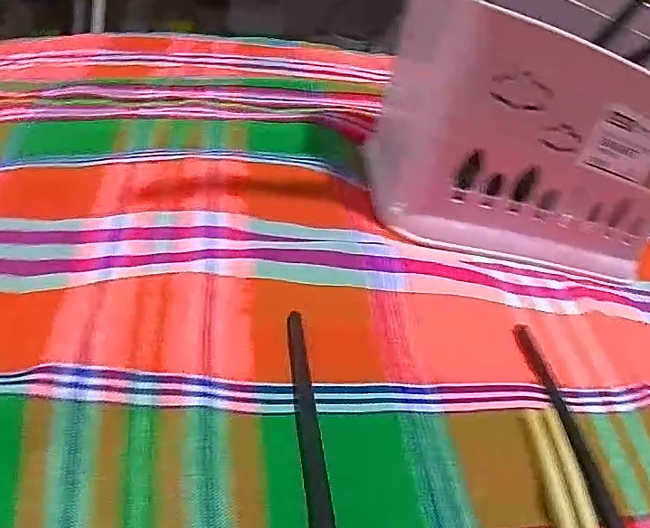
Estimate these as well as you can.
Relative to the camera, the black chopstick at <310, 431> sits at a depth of 6 inches.
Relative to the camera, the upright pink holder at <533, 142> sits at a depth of 9 inches.
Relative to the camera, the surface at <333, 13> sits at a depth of 58 inches.
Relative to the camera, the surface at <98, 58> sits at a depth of 16 inches.
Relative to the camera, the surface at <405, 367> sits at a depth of 7 inches.
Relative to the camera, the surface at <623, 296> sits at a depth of 10 inches.
